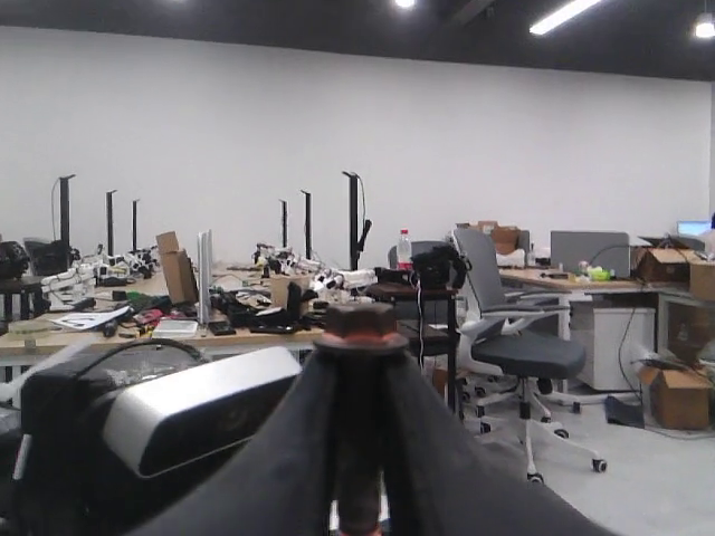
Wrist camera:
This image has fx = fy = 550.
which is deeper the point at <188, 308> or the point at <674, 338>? The point at <674, 338>.
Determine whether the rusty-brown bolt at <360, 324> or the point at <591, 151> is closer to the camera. The rusty-brown bolt at <360, 324>.
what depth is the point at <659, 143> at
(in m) 5.52 meters.
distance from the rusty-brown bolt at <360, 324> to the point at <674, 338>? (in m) 4.03 meters.
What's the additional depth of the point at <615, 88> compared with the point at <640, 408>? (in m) 2.09 meters.
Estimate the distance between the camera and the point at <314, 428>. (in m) 0.09 meters.
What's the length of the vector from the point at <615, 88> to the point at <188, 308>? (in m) 4.90 meters.
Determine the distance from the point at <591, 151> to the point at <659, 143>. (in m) 0.74 meters.
